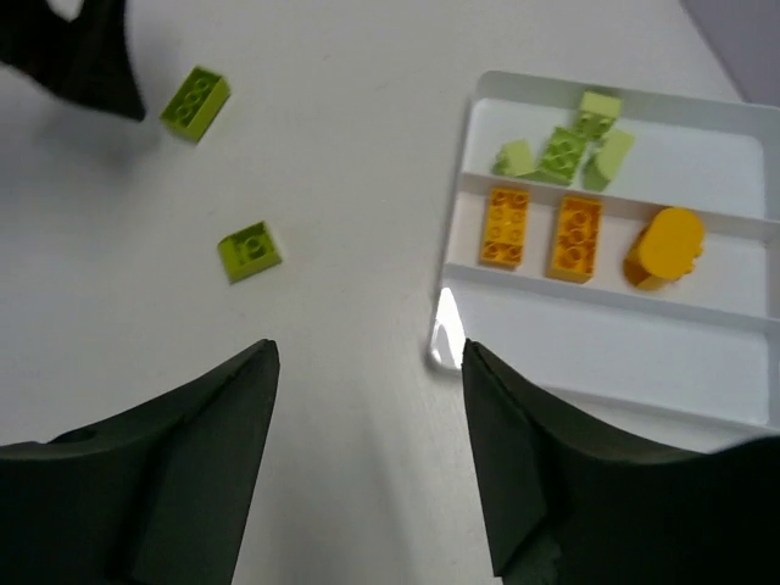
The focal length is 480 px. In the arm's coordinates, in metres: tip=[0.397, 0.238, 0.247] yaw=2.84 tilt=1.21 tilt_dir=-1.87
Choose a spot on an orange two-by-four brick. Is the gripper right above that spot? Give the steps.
Orange two-by-four brick: at (502, 237)
Going straight down, the gripper lands at: (386, 417)
Gap right in the picture: about 0.092 m
Gap up in the picture: about 0.140 m
Picture right, in the arm's axes = (cos(yaw), sin(yaw)) = (cos(2.84), sin(2.84)) = (-0.955, 0.297)
Picture up, in the arm's axes = (-sin(yaw), cos(yaw)) = (-0.297, -0.955)
Move = gap right * picture right + gap up * picture up = 0.092 * (-0.955, 0.297) + 0.140 * (-0.297, -0.955) = (-0.129, -0.106) m
Goal = tip + move = (0.397, 0.238) + (-0.129, -0.106) = (0.268, 0.132) m
Distance to move = sqrt((-0.129)^2 + (-0.106)^2) = 0.167 m
Lined up (within 0.02 m)? 0.167 >= 0.02, so no
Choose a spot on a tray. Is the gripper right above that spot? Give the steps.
Tray: at (689, 347)
Going straight down, the gripper lands at: (386, 417)
Gap right in the picture: about 0.237 m
Gap up in the picture: about 0.053 m
Picture right, in the arm's axes = (cos(yaw), sin(yaw)) = (cos(2.84), sin(2.84)) = (-0.955, 0.297)
Picture up, in the arm's axes = (-sin(yaw), cos(yaw)) = (-0.297, -0.955)
Move = gap right * picture right + gap up * picture up = 0.237 * (-0.955, 0.297) + 0.053 * (-0.297, -0.955) = (-0.242, 0.020) m
Goal = tip + move = (0.397, 0.238) + (-0.242, 0.020) = (0.155, 0.258) m
Distance to move = sqrt((-0.242)^2 + 0.020^2) = 0.243 m
Lined up (within 0.02 m)? 0.243 >= 0.02, so no
